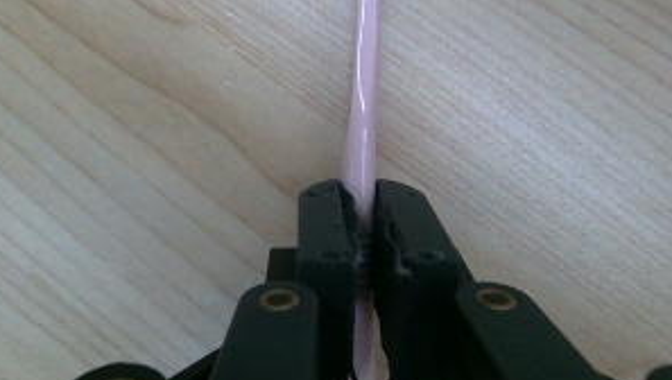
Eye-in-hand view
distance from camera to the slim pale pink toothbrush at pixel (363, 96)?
11.0 cm from the camera.
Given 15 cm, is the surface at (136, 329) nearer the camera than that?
Yes.
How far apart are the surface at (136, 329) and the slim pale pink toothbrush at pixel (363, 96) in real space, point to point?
Roughly 7.9 cm in a straight line.
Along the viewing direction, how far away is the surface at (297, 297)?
7.1 cm or so.
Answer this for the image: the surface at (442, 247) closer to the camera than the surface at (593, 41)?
Yes.
